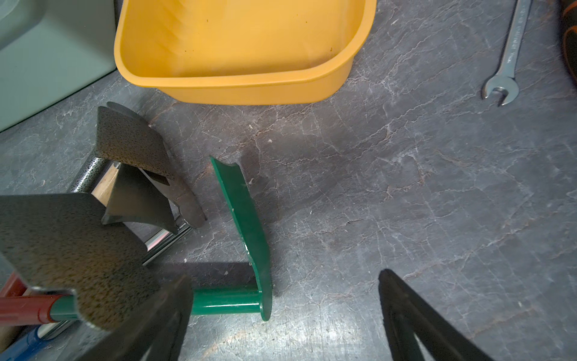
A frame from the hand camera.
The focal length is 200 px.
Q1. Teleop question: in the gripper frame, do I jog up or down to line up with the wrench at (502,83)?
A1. up

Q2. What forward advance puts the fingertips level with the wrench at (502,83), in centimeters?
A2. about 13.1 centimeters

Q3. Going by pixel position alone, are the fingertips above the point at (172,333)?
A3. yes

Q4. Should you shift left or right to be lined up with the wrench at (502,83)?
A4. right

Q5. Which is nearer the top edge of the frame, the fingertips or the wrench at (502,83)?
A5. the wrench at (502,83)

